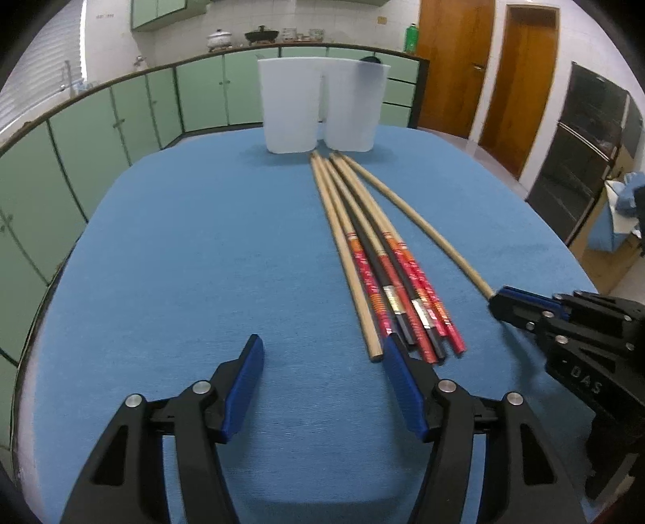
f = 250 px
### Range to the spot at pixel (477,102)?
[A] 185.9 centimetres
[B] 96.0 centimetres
[A] 185.9 centimetres

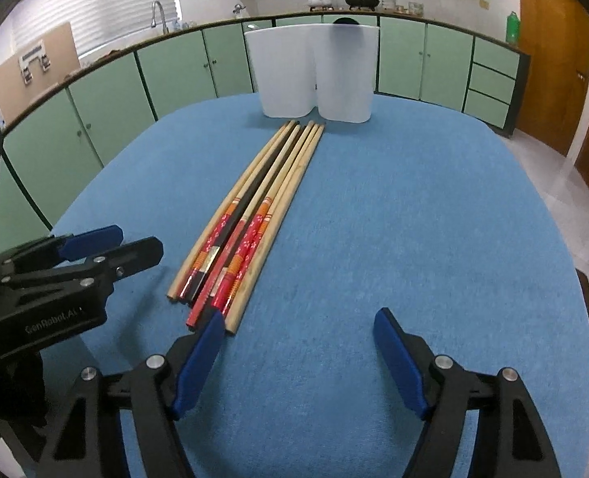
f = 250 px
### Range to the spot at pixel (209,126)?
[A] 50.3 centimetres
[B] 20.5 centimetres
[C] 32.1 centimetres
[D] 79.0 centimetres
[C] 32.1 centimetres

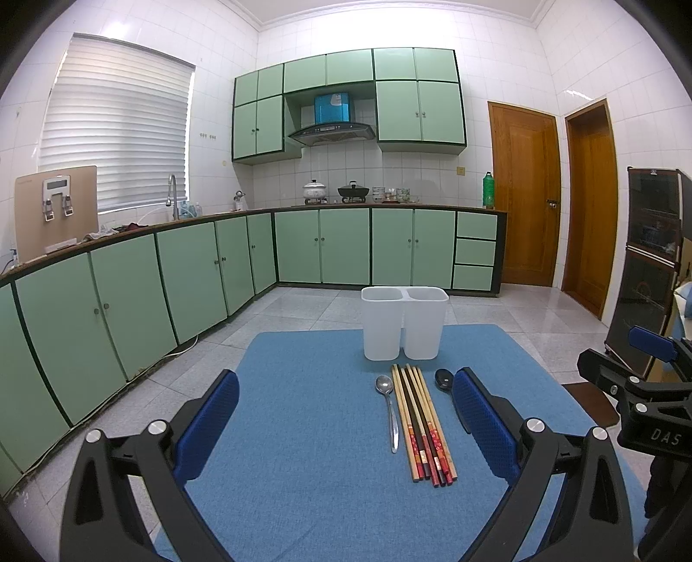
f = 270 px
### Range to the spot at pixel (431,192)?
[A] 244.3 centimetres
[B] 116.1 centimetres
[A] 244.3 centimetres

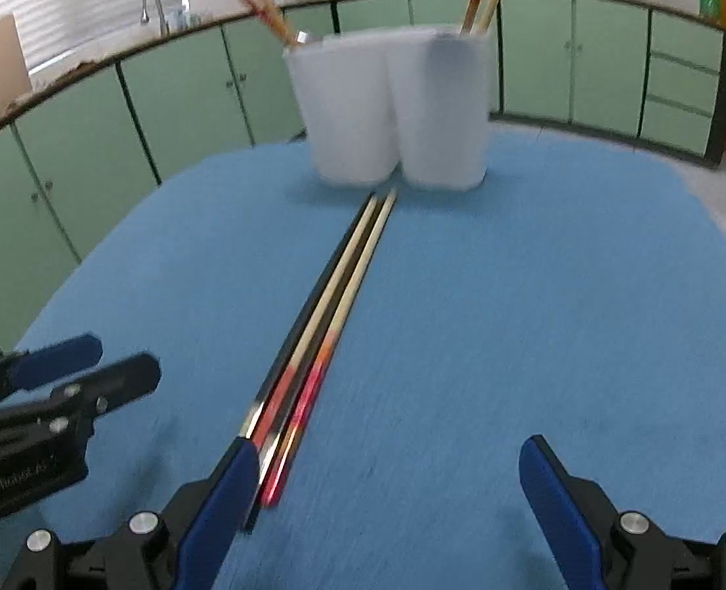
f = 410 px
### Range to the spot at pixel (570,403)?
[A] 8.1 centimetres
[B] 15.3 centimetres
[B] 15.3 centimetres

